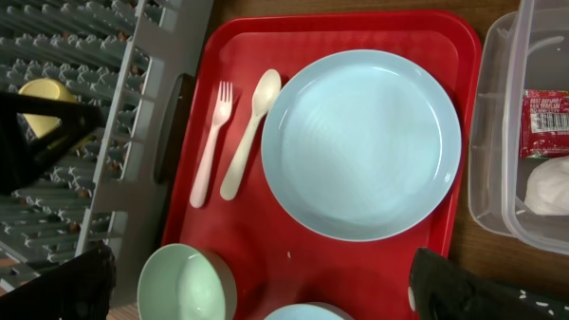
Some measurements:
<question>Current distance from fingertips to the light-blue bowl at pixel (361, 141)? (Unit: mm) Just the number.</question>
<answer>232</answer>
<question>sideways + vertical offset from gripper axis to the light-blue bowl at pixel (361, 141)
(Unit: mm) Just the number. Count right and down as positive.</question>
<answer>[96, 48]</answer>
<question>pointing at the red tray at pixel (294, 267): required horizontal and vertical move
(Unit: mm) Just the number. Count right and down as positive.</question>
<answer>[32, 174]</answer>
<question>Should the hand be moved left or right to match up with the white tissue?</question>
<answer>right</answer>
